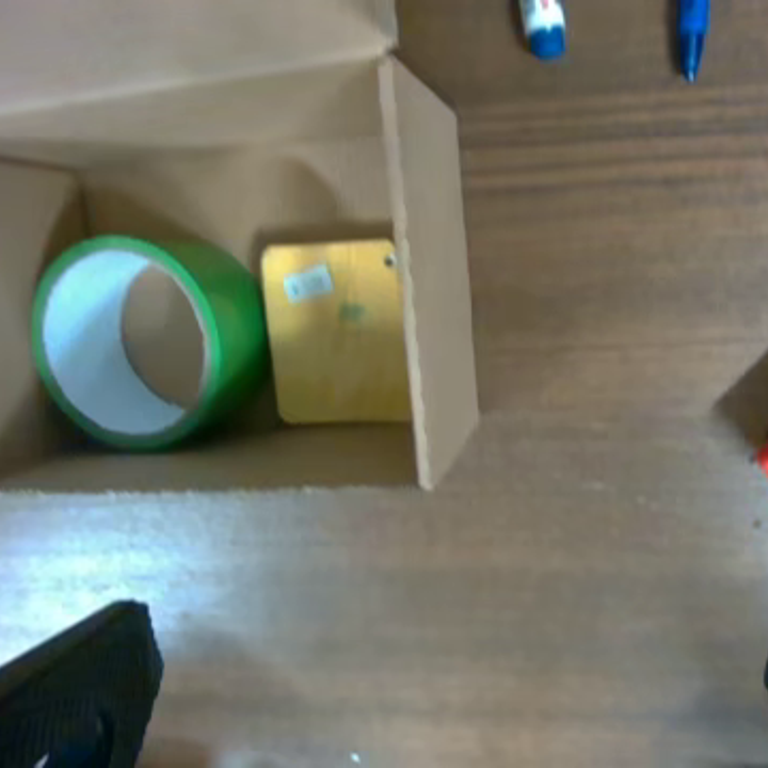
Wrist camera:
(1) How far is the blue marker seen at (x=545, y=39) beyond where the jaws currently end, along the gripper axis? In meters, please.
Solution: 0.232 m along the approach axis.
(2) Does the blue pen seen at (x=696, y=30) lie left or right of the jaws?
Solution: Confirmed: right.
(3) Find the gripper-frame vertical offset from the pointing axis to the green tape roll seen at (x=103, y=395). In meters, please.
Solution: Move 0.067 m down.
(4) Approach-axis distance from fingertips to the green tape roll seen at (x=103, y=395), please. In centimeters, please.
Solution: Around 21.5 cm to go.
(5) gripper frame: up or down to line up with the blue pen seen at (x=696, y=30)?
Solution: Move up.
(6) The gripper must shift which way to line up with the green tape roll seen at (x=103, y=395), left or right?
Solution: Left, I think.
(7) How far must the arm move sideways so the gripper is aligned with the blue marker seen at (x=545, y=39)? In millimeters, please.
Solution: 30 mm right, roughly.
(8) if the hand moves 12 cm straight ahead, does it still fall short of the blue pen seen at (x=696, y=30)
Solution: Yep
